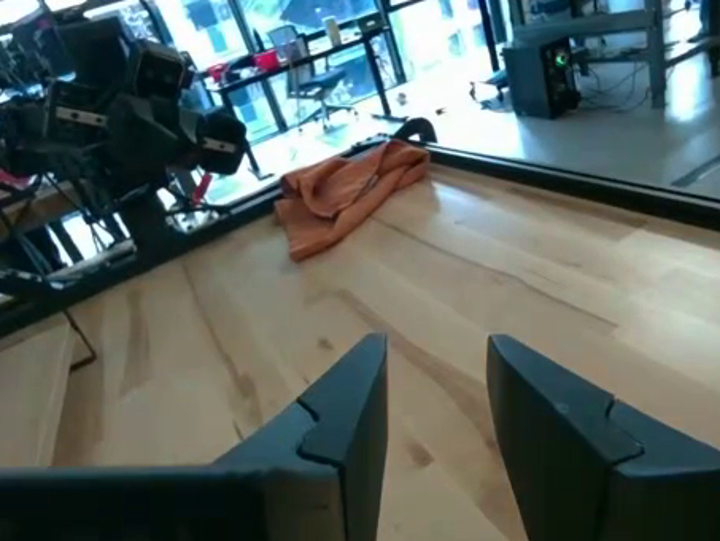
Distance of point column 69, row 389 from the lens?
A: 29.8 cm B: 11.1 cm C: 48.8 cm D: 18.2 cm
C
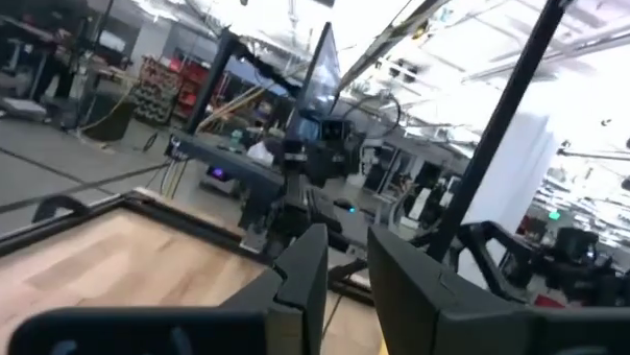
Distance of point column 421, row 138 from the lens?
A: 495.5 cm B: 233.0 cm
A
